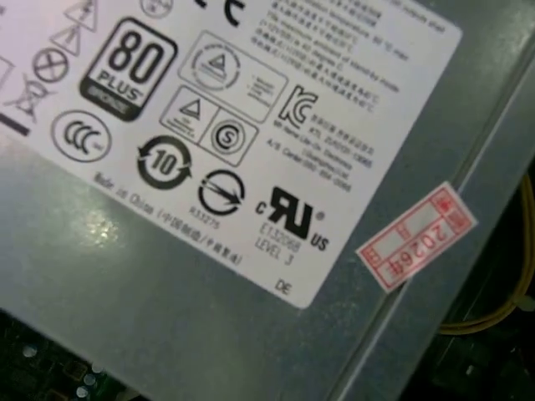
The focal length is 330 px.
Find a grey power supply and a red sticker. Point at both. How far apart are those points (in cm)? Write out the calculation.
Grey power supply: pixel (210, 327), depth ≈ 4.2 cm
Red sticker: pixel (415, 236), depth ≈ 4.2 cm
Gap across the image ≈ 2.9 cm
Depth gap = 4.2 - 4.2 = 0.0 cm
Distance = √(gap across the image² + depth gap²) = √(2.9² + 0.0²) = 2.9 cm
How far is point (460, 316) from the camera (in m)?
0.19
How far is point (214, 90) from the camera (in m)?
0.04
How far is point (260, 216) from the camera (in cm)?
4.2
